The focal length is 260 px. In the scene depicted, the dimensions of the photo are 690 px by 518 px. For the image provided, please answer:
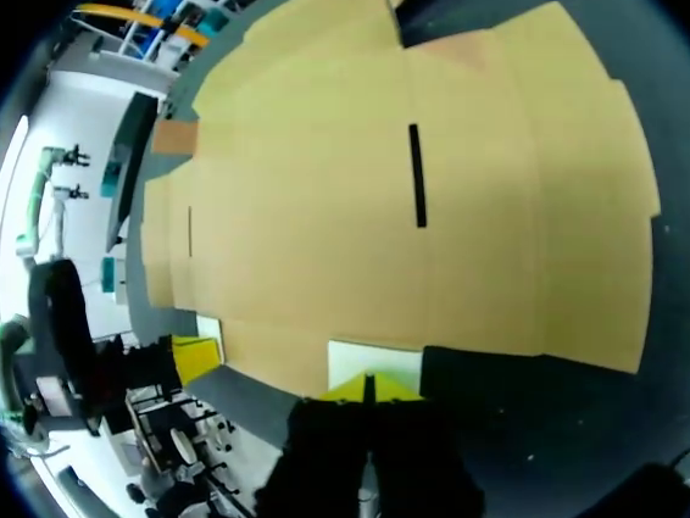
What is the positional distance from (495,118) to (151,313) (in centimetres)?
43.0

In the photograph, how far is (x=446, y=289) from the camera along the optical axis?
8.7 centimetres

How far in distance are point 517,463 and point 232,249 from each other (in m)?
0.20

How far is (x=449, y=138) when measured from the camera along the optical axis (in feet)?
0.29

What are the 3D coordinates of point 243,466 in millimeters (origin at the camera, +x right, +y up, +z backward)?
(-893, -1667, -1458)

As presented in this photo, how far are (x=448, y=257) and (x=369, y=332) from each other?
0.04m

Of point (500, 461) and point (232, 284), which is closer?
point (500, 461)

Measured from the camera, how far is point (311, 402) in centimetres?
7.3

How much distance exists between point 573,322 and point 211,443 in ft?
8.24

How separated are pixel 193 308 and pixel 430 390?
0.665ft

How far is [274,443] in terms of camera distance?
13.8cm

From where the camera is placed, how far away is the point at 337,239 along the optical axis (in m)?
0.12

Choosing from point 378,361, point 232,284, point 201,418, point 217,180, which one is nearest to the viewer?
point 378,361

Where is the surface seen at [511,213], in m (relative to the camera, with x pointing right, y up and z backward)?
(0.058, 0.017, -0.075)

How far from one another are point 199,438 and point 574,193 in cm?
248.6

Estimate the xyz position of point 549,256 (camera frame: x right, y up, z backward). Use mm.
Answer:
(70, 2, -67)

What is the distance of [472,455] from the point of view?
73mm

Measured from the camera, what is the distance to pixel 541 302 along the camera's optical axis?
2.65 inches

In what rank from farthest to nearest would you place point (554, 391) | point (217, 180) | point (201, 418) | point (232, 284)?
point (201, 418)
point (217, 180)
point (232, 284)
point (554, 391)

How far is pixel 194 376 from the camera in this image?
0.14 meters

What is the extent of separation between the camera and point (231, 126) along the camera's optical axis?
0.19m

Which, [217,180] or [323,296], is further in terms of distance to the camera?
[217,180]

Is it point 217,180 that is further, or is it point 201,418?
point 201,418
